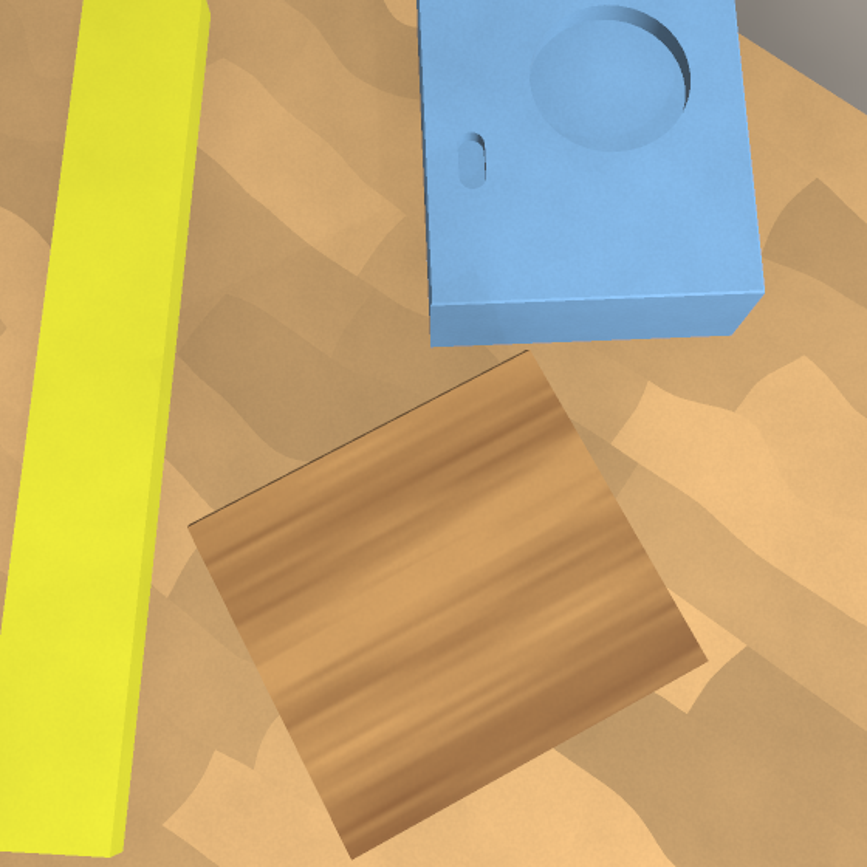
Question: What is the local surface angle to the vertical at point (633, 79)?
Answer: 90 deg.

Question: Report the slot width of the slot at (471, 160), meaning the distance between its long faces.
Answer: 0.6 cm.

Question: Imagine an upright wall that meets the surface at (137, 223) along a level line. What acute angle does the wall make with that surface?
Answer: 90 deg.

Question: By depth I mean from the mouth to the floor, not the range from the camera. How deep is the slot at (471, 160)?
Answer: 0.4 cm.

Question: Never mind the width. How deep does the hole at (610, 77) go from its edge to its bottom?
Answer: 0.6 cm.

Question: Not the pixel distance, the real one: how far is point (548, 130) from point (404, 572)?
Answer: 11.2 cm.

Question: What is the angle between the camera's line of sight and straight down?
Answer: 13 deg.

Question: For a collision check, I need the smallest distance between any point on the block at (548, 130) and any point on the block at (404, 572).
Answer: 1.9 cm.

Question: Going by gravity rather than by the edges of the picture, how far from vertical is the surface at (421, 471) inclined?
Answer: 90 deg.

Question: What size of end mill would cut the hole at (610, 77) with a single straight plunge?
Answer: 3.7 cm.

